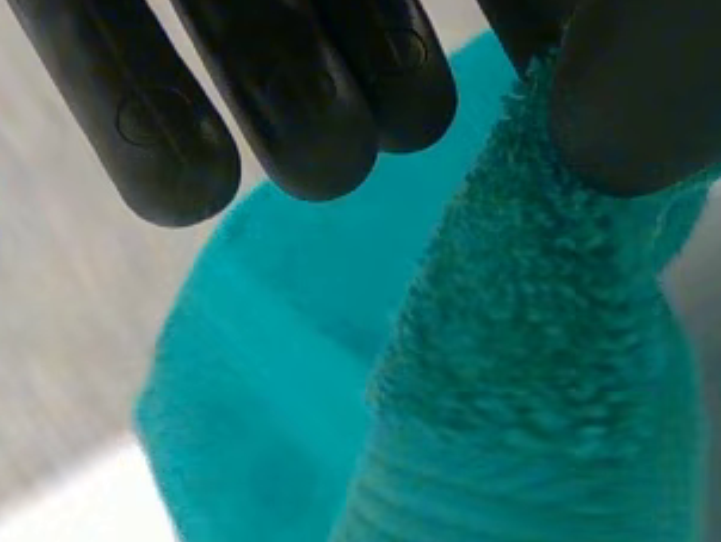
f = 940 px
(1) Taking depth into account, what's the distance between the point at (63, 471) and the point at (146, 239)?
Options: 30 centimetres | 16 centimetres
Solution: 16 centimetres
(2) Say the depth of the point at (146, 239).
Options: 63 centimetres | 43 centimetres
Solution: 63 centimetres
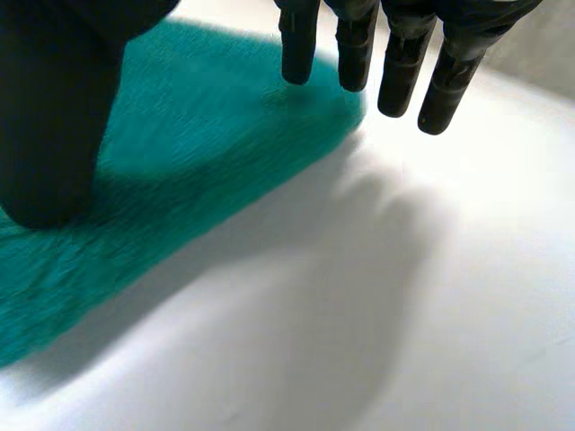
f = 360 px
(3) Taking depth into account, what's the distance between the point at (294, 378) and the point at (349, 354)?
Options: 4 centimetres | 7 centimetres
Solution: 4 centimetres
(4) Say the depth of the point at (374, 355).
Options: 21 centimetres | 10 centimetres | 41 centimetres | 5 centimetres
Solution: 21 centimetres
